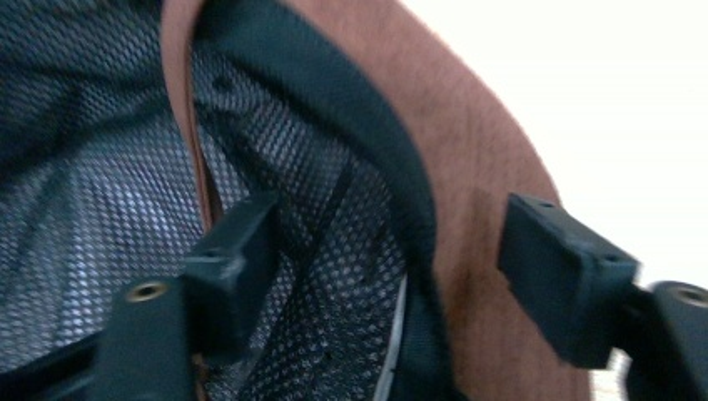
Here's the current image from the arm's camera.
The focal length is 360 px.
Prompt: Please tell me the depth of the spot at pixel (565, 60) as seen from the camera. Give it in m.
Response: Around 0.195 m

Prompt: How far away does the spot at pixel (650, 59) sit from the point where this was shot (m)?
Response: Around 0.196 m

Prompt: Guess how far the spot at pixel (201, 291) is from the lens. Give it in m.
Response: Around 0.070 m

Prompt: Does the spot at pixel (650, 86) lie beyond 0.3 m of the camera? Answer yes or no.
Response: No

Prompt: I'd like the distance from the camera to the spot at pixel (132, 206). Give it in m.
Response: Around 0.164 m

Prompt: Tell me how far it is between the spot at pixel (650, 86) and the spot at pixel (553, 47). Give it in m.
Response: Around 0.053 m

